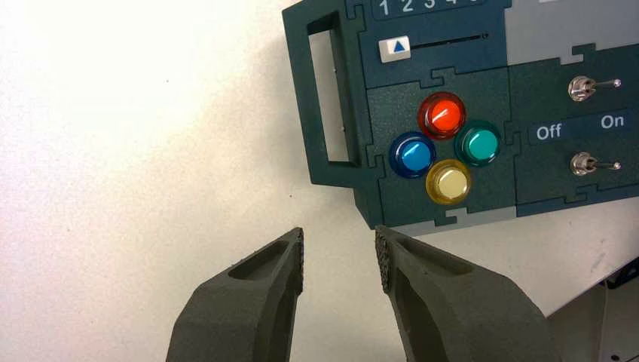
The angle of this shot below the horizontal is 80 degrees.
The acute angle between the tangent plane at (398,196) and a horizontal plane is 0 degrees.
